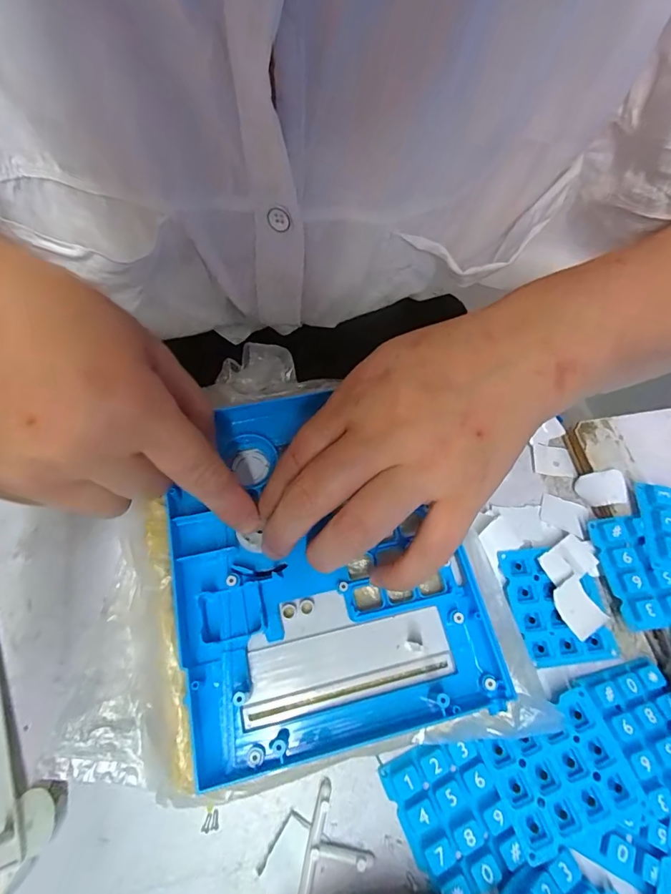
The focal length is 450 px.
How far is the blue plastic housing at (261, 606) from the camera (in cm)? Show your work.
Edges: (258, 401), (355, 748)
Physical span ≈ 17.6 cm
Span in the image = sqrt((355 - 258)^2 + (748 - 401)^2) = 360 px
Distance = focal length * physical span / span in the image = 450 * 17.6 / 360 = 22.0 cm
